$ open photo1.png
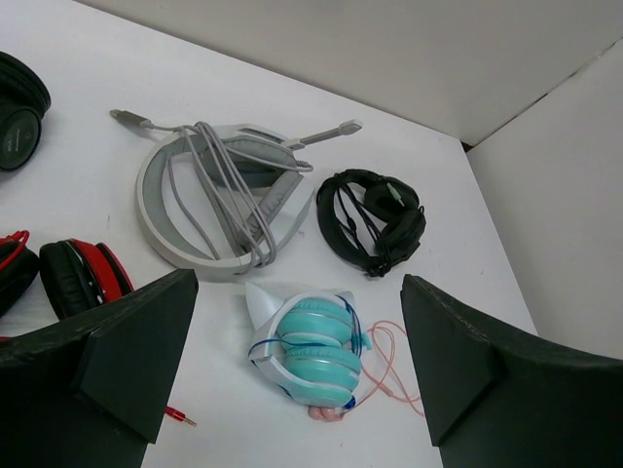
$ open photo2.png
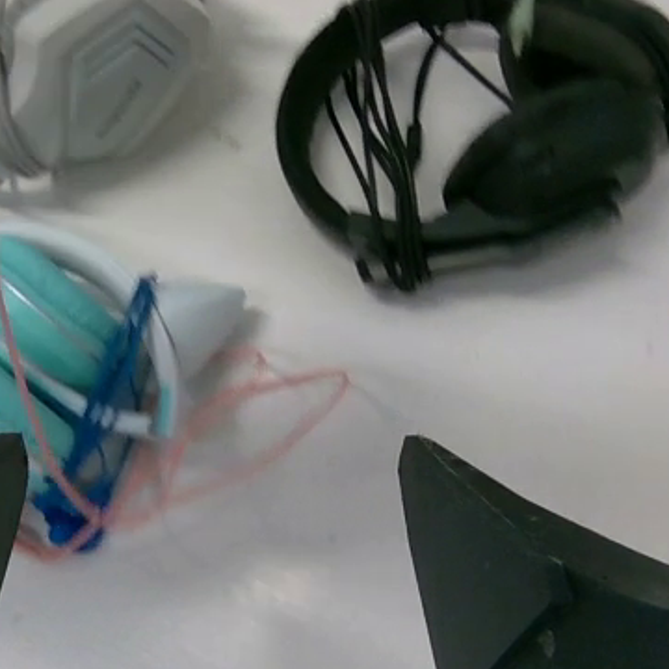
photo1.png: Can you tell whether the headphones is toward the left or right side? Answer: Left.
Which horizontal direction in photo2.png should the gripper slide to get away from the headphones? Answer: Left.
